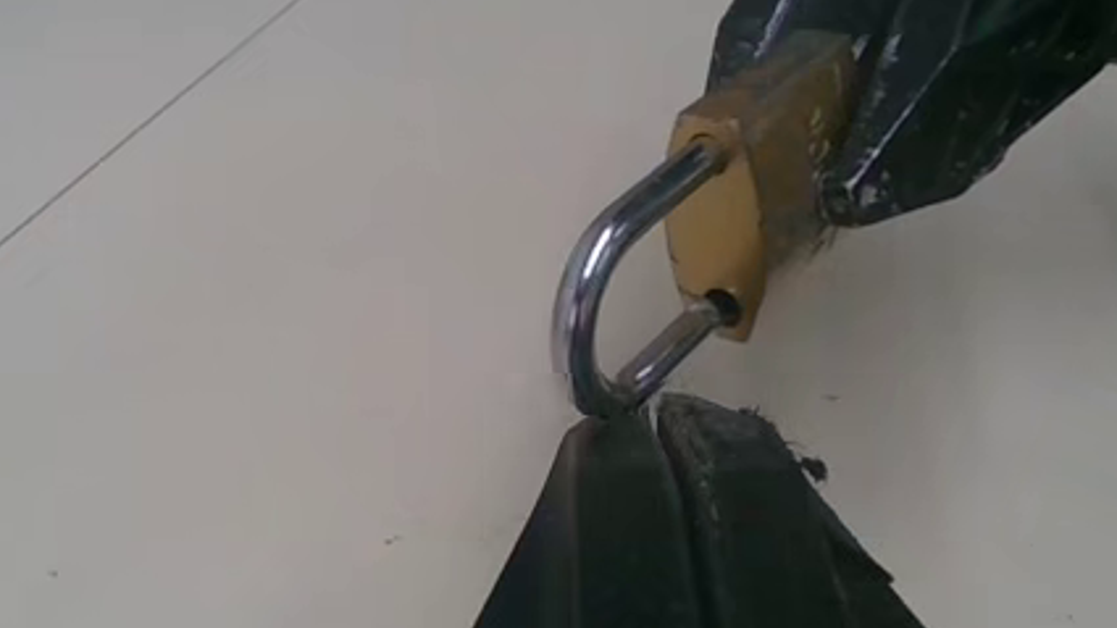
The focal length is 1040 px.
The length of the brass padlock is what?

42 millimetres

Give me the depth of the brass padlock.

91 millimetres

